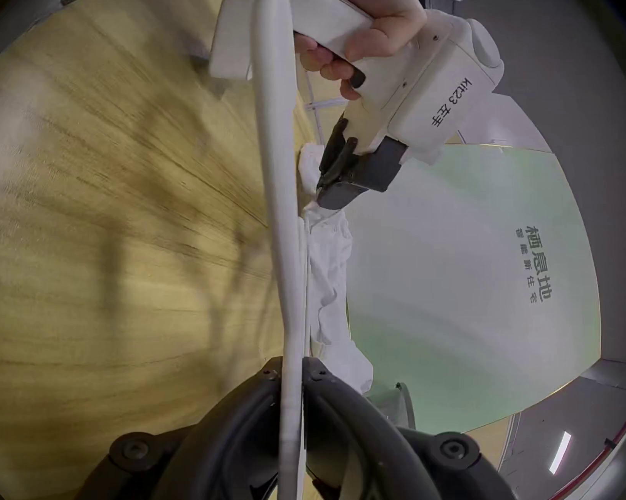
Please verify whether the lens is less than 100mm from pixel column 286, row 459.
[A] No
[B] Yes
[B]
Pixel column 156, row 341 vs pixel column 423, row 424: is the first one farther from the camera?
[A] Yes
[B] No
[B]
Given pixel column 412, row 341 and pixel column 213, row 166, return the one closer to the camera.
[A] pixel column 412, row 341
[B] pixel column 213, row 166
[B]
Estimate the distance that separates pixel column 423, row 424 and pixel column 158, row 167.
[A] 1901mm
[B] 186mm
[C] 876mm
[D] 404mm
[C]
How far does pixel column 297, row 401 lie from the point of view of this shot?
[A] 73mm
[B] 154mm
[A]
